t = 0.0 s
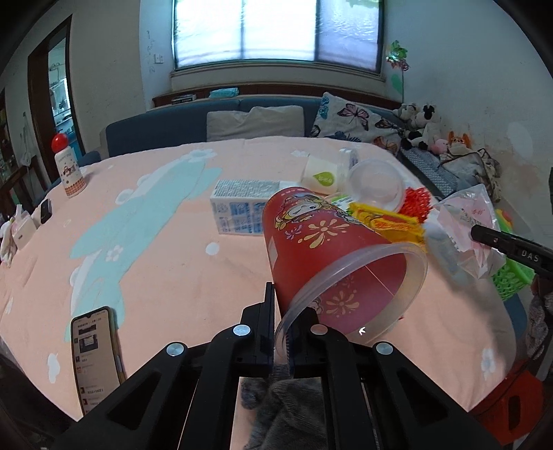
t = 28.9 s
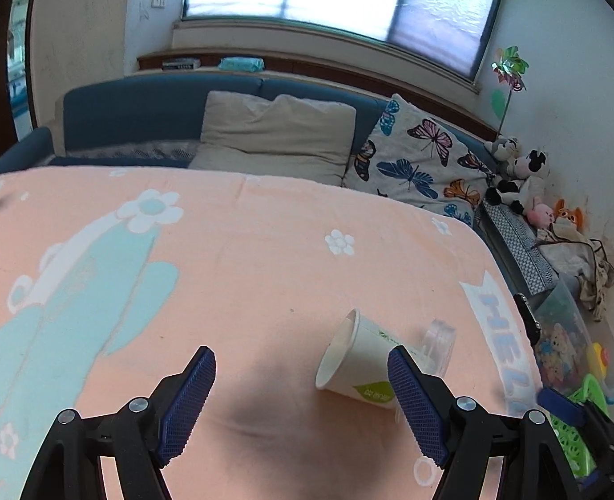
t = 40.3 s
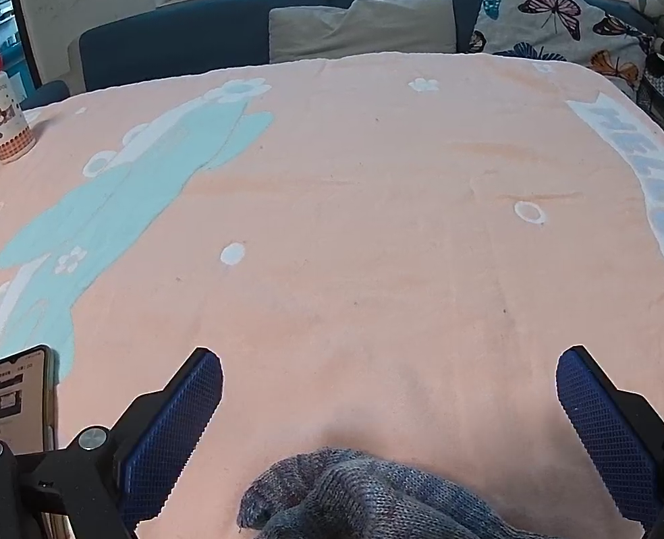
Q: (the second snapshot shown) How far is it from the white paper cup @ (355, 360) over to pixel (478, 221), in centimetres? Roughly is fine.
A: 129 cm
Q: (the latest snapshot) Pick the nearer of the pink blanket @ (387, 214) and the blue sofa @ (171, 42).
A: the pink blanket
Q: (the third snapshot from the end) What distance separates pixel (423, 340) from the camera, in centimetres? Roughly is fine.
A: 17 cm
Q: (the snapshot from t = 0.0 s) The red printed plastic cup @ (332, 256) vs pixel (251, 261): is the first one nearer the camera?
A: yes
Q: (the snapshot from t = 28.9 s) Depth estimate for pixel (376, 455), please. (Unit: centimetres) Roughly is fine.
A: 17 cm
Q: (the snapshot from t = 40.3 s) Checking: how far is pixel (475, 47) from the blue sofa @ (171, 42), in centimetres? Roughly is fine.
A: 104 cm
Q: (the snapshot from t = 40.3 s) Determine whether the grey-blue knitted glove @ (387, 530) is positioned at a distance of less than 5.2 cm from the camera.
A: no
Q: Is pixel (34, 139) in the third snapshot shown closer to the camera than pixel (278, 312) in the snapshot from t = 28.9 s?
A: no
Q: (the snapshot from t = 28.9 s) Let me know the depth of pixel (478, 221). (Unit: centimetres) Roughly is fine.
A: 115 cm
